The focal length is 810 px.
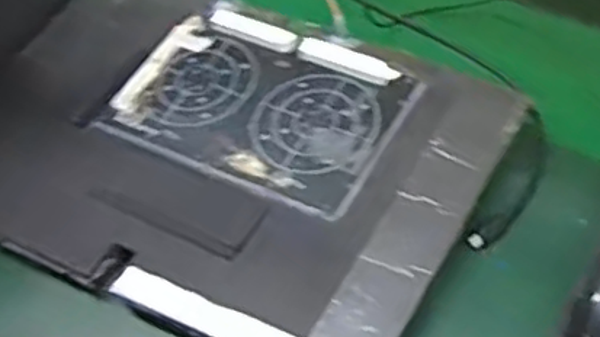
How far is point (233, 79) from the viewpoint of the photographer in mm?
621

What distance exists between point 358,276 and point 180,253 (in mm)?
118

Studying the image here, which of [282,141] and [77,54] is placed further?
[77,54]

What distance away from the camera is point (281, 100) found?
0.598 m

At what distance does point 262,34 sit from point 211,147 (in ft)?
0.361

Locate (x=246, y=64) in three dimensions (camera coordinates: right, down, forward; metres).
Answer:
(-0.040, -0.078, 0.627)

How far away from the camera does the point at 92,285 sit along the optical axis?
539mm

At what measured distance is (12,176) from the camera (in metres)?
0.588

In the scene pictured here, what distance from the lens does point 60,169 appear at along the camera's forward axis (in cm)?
58.5

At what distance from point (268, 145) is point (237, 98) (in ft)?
0.182

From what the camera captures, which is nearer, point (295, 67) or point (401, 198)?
point (401, 198)

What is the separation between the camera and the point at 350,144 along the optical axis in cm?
56.5

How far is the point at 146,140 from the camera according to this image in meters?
0.601

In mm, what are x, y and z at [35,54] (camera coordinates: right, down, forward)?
(-204, -88, 662)

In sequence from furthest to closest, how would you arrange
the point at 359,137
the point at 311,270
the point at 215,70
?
the point at 215,70, the point at 359,137, the point at 311,270

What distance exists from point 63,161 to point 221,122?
0.113 metres

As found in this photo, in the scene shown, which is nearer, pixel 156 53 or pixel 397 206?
pixel 397 206

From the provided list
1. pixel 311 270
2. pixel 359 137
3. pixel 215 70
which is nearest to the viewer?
pixel 311 270

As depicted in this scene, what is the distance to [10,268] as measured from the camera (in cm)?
56.4

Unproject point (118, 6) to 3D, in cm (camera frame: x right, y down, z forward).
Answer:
(-14.4, -12.9, 67.8)

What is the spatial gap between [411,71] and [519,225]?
0.457ft

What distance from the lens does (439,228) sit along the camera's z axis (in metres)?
0.518

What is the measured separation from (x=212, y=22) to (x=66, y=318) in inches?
10.05
